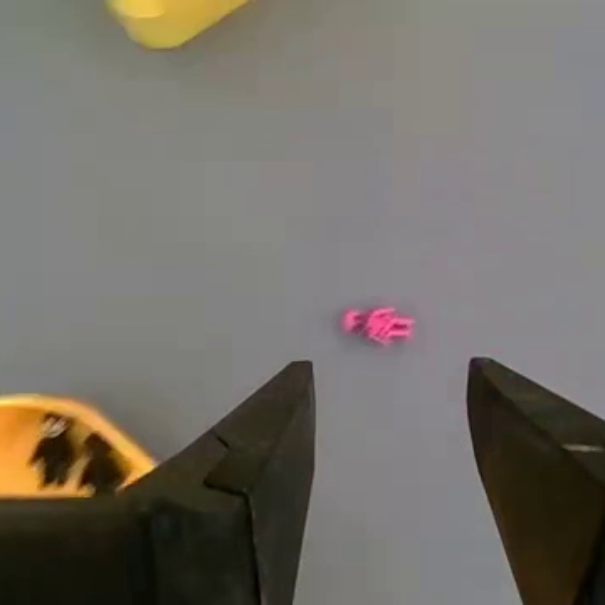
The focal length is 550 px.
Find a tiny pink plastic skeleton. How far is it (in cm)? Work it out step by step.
Pixel: (378, 325)
Opposite edges: (343, 326), (412, 326)
Size in the image = 412 - 343 = 69 px
Actual size ≈ 3.6 cm
Distance from the camera = focal length * actual size / size in the image = 550 * 3.6 / 69 = 28.7 cm
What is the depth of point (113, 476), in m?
0.242
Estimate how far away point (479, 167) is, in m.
0.297
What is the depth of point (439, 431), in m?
0.289
